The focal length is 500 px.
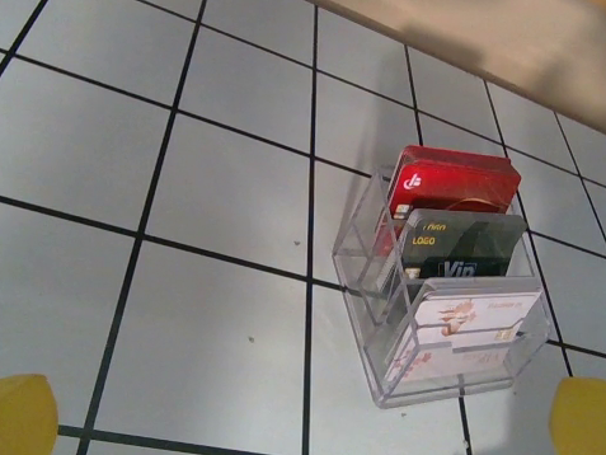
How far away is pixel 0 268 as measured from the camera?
0.226 m

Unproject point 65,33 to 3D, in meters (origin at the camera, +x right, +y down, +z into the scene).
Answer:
(-0.154, -0.126, 0.319)

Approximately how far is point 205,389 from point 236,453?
3.2 centimetres

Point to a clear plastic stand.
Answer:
[365,258]

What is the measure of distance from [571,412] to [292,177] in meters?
0.261

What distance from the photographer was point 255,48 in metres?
0.396

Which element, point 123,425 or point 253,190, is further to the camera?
point 253,190

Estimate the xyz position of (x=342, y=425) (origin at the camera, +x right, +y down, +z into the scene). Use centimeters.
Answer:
(2.0, 10.0, 25.7)

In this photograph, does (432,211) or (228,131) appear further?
(228,131)

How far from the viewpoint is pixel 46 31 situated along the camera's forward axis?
0.313 m

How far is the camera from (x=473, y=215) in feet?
0.935

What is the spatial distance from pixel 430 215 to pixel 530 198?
225 mm

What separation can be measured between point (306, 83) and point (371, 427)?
0.857 feet

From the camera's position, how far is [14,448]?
0.268ft

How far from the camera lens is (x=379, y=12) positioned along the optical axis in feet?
1.695

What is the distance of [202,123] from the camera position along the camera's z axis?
1.076 feet

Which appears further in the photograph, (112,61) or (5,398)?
(112,61)

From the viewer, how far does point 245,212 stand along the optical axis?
0.997 feet
